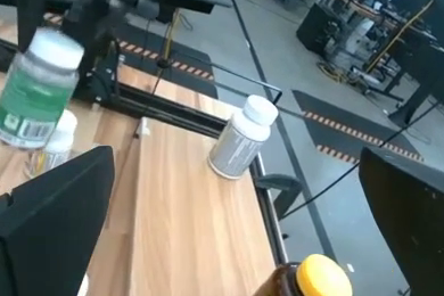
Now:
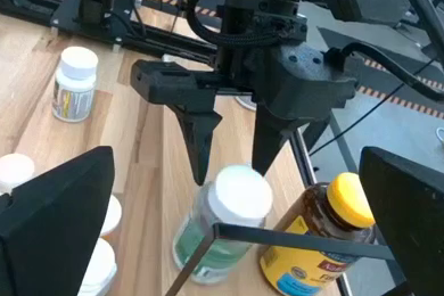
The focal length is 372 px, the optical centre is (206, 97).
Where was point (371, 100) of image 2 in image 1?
[344, 166]
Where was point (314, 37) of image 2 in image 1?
[288, 99]
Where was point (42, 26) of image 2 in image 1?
hidden
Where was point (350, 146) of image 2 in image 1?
[320, 211]
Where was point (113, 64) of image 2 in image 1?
[91, 124]
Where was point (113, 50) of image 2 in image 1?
[92, 109]
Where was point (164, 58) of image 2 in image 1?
[142, 120]
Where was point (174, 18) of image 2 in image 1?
[156, 80]
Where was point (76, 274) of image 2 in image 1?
on the gripper
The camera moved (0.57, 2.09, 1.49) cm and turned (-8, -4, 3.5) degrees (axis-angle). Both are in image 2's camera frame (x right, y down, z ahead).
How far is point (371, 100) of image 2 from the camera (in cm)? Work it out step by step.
In image 1: (344, 166)
Lens distortion: small
Corrected for the turn = (344, 166) rotated by (8, 4, -3.5) degrees = (375, 105)
Shift in y = 105 - 100 = 5 px, too small to triangulate
Depth ≈ 275.8 cm
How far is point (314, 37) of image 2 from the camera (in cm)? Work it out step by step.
In image 1: (288, 99)
Lens distortion: small
Corrected for the turn = (288, 99) rotated by (8, 4, -3.5) degrees = (315, 40)
Shift in y = 40 - 37 = 3 px, too small to triangulate
Depth ≈ 325.3 cm
